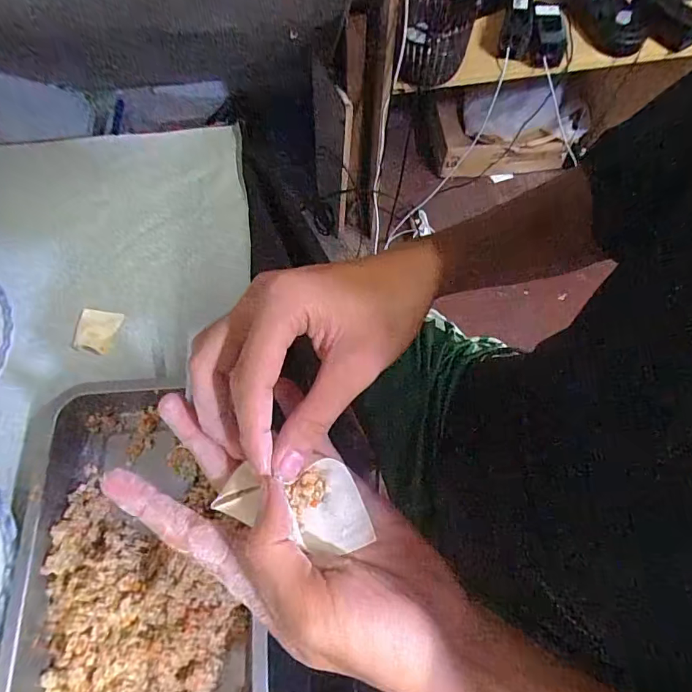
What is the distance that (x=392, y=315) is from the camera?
0.774ft

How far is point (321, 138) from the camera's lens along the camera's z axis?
1.179 m

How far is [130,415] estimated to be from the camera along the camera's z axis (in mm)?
467

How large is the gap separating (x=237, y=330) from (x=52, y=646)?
36.0 cm

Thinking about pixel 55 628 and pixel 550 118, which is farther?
pixel 550 118

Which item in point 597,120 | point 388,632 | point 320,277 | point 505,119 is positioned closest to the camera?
point 388,632

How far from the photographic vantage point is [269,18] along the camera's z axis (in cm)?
86.8

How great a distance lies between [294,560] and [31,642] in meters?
0.342

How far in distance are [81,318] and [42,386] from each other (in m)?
0.081

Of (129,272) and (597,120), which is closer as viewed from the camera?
(129,272)

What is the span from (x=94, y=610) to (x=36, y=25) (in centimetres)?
148.8

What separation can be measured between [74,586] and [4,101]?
157.5 centimetres

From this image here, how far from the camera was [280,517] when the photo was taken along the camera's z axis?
0.204 m

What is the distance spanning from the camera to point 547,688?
21.6cm

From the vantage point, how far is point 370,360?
0.752 ft

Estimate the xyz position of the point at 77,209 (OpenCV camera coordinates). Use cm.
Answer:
(-34.1, -17.4, 57.6)

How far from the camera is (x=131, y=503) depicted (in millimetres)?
217

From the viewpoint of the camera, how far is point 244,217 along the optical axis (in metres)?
0.573

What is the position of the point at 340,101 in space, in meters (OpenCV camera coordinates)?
(-0.014, -0.571, 1.060)

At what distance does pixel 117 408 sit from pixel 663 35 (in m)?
1.368

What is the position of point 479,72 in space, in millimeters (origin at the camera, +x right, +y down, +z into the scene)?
(291, -595, 986)

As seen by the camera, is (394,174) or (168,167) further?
(394,174)

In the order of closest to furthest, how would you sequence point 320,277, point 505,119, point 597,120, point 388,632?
point 388,632, point 320,277, point 597,120, point 505,119
